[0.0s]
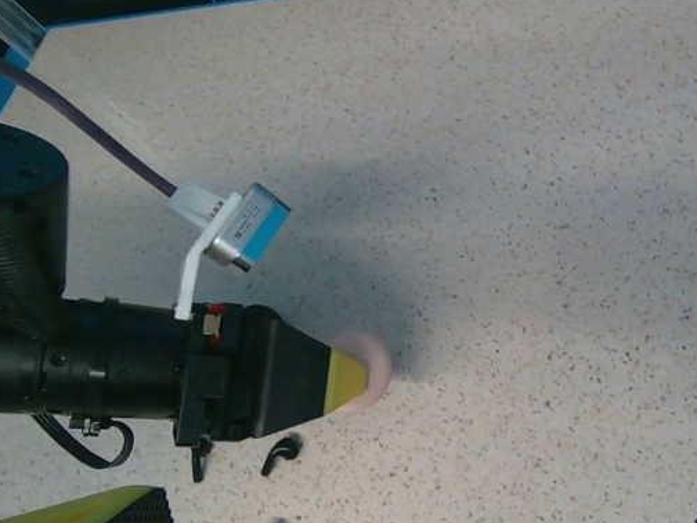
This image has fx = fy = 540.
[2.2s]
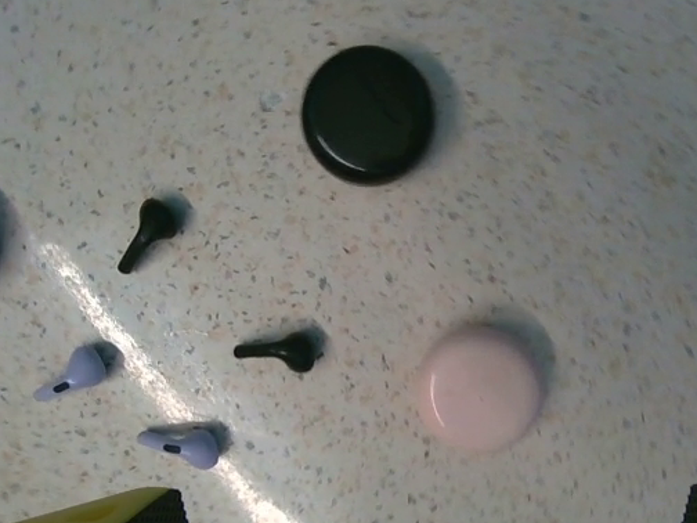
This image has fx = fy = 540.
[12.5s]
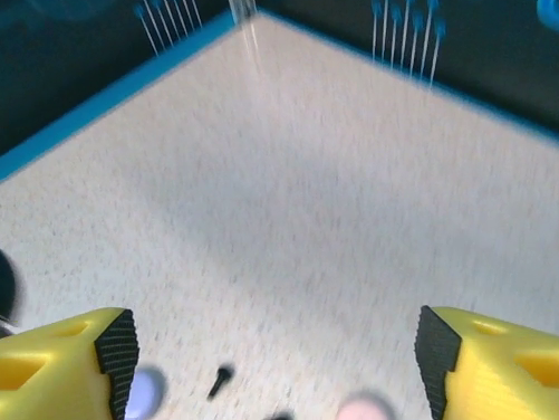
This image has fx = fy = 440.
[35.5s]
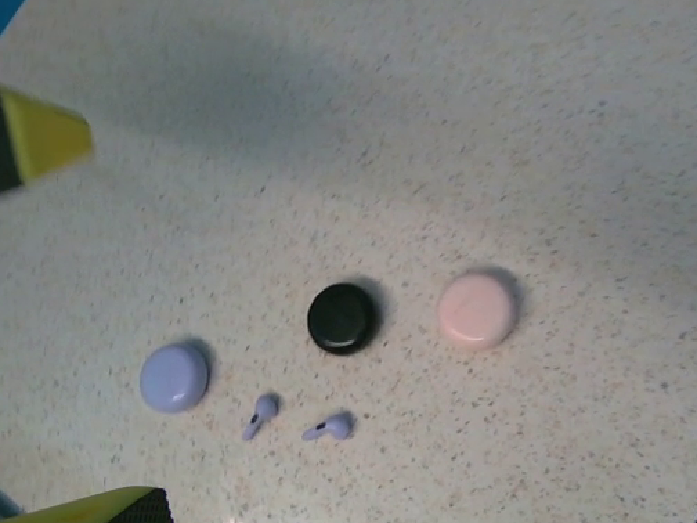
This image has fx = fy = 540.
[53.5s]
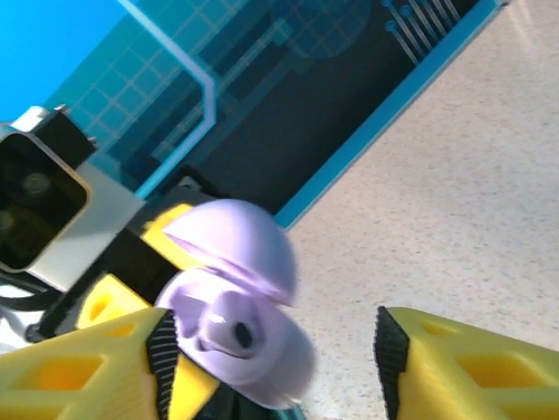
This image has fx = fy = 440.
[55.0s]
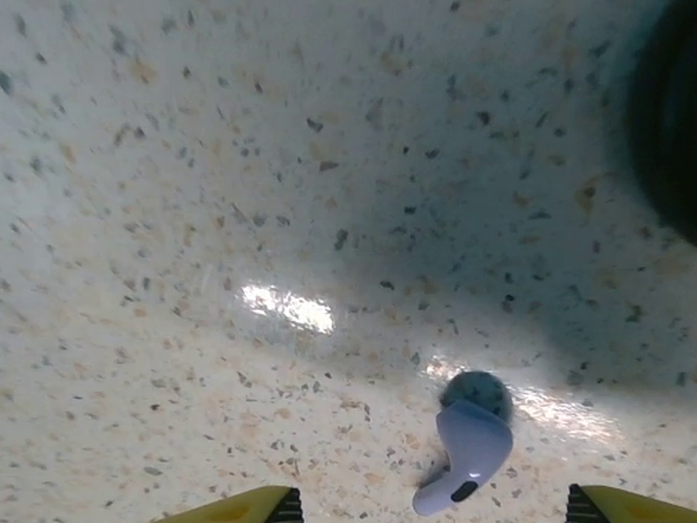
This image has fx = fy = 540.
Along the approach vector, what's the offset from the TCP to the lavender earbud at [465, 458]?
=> 16 mm
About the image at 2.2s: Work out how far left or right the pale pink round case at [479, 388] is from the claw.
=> right 18 mm
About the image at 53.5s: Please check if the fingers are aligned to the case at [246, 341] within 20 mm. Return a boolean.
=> true
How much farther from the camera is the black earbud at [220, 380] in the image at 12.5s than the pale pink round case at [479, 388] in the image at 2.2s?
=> 228 mm
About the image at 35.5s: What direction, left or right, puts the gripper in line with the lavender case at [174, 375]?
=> left
